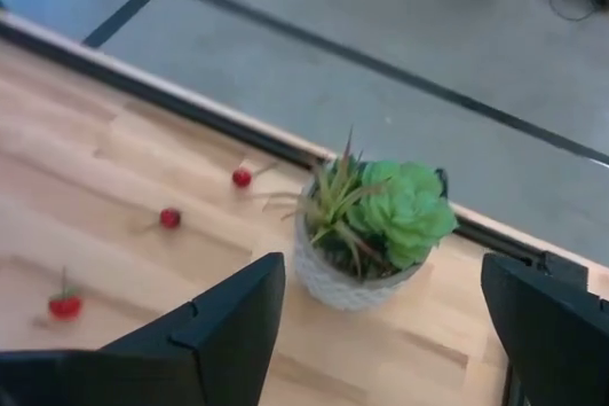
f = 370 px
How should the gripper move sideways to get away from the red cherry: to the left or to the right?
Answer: right
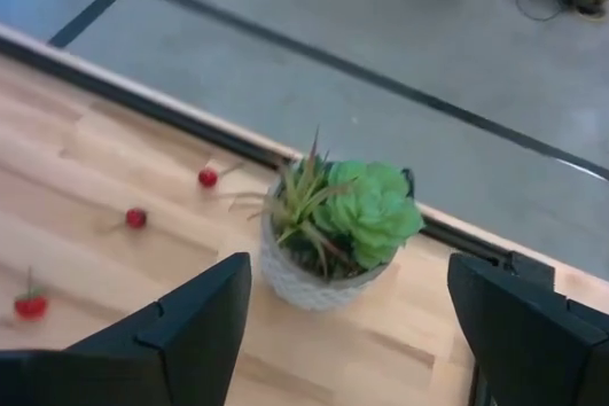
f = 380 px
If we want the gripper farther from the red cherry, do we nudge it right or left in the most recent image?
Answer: right
